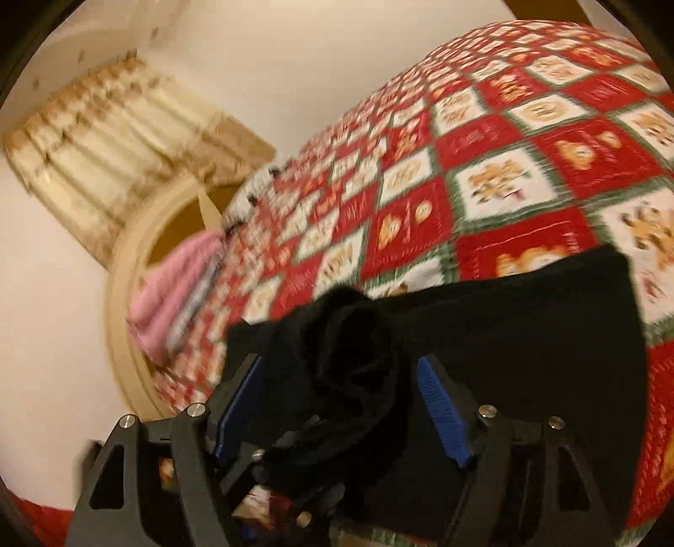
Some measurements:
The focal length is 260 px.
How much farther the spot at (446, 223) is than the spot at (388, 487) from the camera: 81 millimeters.
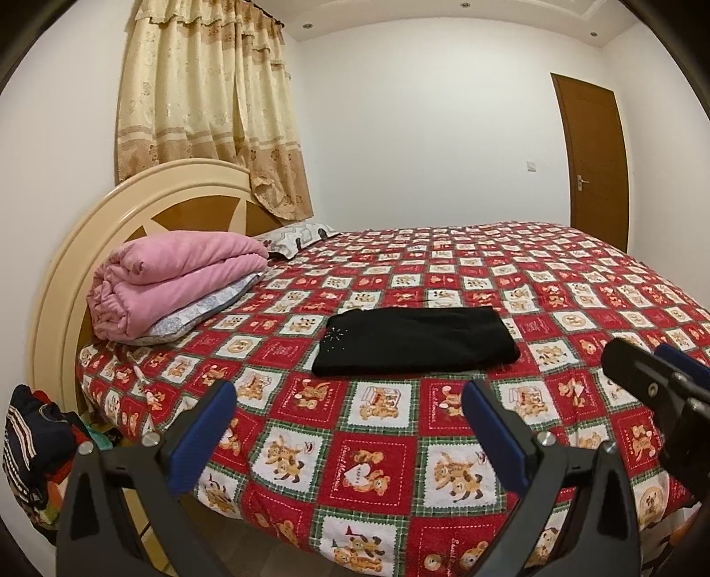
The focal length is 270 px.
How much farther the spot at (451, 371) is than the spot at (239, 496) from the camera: 118 millimeters.
